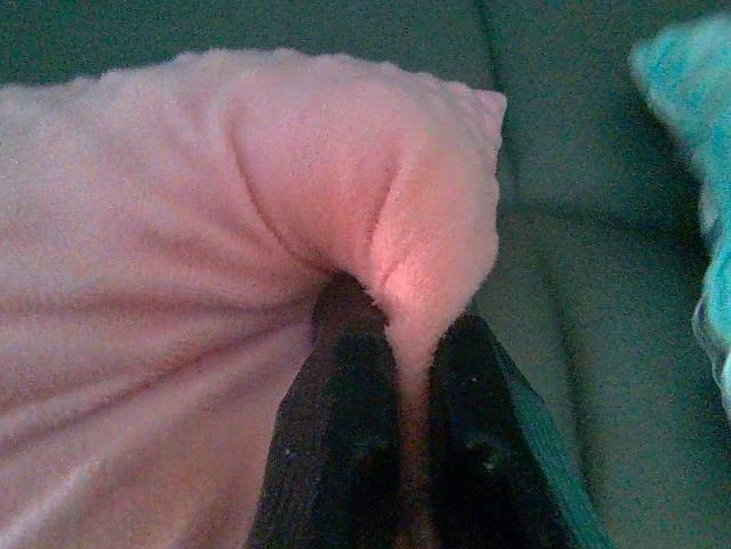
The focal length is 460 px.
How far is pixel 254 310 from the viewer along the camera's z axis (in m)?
0.098

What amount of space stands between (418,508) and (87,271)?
0.234ft

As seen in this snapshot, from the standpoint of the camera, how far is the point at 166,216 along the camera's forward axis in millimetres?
91

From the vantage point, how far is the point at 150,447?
8.0 cm

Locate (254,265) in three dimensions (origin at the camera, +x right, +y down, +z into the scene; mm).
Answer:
(-23, -1, 94)

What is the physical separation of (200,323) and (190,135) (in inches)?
1.56

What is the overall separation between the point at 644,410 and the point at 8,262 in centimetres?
24.6

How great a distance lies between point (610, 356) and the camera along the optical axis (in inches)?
8.86

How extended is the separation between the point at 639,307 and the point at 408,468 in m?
0.212

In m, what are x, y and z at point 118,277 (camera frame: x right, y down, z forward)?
(-0.047, 0.001, 0.086)

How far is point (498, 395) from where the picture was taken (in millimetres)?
63

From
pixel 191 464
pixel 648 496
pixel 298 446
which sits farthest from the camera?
pixel 648 496

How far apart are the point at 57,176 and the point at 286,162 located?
0.154ft

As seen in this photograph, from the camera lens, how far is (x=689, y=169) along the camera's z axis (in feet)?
0.752

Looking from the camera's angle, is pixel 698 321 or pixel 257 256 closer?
pixel 257 256

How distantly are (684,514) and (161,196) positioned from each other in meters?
0.243

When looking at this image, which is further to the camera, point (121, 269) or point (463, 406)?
point (121, 269)

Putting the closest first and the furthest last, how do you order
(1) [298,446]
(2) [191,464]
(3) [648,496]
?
(1) [298,446]
(2) [191,464]
(3) [648,496]

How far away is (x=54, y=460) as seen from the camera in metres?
0.076

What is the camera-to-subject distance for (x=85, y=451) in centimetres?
7.8

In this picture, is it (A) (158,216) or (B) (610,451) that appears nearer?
(A) (158,216)

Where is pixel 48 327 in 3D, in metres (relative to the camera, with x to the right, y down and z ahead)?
(-0.057, 0.010, 0.082)

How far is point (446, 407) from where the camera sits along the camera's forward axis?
6.3cm
